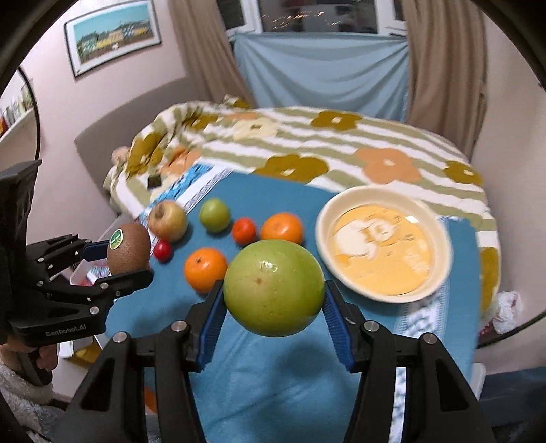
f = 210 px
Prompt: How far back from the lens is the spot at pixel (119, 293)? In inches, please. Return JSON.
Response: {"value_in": 4.8}

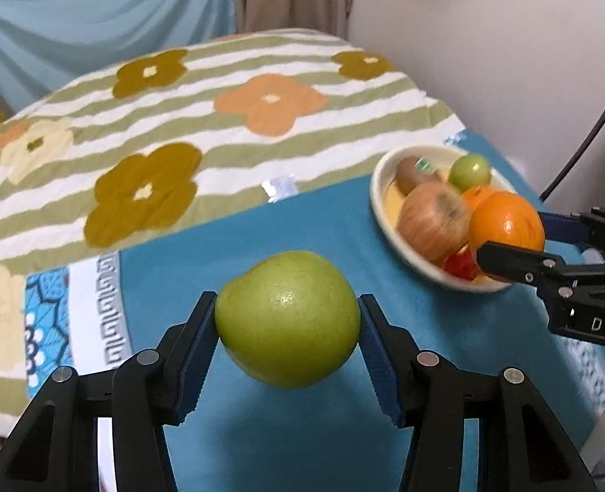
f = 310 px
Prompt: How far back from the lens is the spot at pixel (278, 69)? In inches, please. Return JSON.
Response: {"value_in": 32.3}

